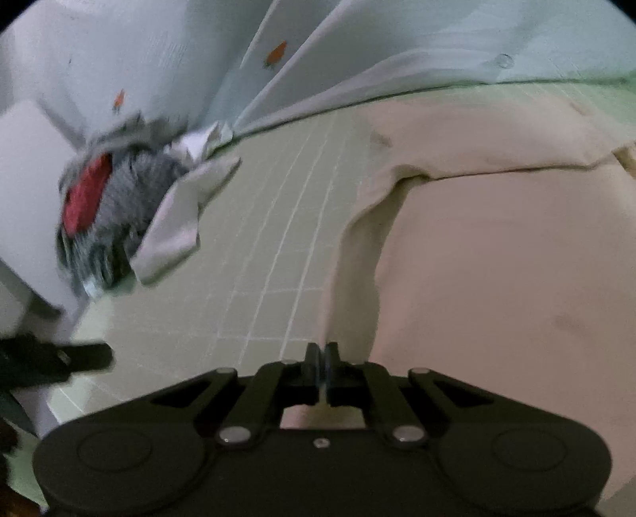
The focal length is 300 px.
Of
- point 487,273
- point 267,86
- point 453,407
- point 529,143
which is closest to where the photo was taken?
point 453,407

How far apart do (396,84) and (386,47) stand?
0.236ft

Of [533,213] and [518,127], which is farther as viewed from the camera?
[518,127]

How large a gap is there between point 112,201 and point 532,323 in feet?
1.850

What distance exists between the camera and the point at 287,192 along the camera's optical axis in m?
0.366

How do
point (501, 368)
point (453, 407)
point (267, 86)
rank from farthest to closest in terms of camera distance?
point (267, 86) > point (501, 368) > point (453, 407)

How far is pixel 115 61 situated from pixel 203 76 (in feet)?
0.806

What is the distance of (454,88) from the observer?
392 mm

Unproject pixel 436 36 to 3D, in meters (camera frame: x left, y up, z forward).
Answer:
(-0.187, 0.385, 0.337)

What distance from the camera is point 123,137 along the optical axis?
0.430m

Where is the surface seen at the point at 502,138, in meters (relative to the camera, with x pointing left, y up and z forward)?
(-0.198, 0.147, 0.254)

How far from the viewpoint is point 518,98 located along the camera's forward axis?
12.04 inches

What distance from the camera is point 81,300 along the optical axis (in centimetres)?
47.7

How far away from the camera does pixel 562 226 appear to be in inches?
6.64

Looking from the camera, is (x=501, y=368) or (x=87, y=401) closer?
(x=501, y=368)

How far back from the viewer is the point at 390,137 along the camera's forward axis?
1.110 feet

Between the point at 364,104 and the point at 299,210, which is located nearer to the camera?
the point at 299,210

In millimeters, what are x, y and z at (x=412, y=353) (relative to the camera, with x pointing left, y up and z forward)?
(-57, -51, 176)

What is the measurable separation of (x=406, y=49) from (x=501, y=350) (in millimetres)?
478

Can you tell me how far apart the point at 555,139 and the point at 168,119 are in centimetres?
73.7

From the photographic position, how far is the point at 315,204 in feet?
1.062

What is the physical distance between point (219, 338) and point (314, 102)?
46.7 cm

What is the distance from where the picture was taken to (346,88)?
462 millimetres
